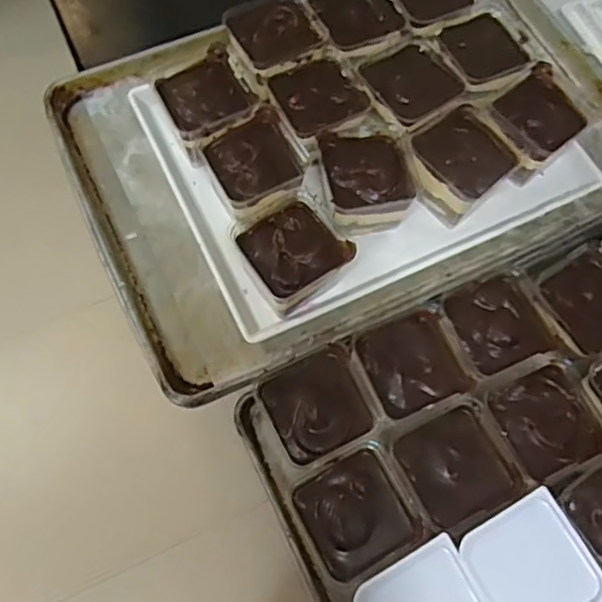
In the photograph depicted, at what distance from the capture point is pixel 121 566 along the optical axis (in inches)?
56.30

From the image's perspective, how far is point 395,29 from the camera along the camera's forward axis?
2.182 feet

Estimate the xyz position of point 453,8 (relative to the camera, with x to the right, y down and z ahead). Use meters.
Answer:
(0.172, -0.328, 0.687)

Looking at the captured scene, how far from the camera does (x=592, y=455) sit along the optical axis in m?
0.532

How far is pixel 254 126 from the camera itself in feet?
2.031

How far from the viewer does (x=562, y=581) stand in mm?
481

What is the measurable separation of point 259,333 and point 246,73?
270mm

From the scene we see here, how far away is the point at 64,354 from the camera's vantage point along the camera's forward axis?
1613 mm

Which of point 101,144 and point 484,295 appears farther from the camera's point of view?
point 101,144

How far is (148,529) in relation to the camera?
1.462m

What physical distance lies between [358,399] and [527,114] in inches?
13.77

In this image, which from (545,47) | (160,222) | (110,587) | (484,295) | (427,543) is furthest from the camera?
(110,587)

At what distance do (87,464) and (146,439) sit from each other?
0.157 meters

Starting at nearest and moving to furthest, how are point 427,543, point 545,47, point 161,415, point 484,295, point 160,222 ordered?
1. point 427,543
2. point 484,295
3. point 160,222
4. point 545,47
5. point 161,415

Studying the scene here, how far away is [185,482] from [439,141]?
3.771 ft

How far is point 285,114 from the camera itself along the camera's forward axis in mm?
616

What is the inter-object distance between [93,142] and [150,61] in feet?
0.384

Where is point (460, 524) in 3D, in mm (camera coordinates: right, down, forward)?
(130, 182, 499)

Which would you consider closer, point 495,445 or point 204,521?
point 495,445

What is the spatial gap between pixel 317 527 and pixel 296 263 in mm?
230

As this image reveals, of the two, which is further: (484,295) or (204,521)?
(204,521)

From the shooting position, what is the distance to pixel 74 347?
162.1 cm

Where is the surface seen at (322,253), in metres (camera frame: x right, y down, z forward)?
(0.020, -0.043, 0.566)
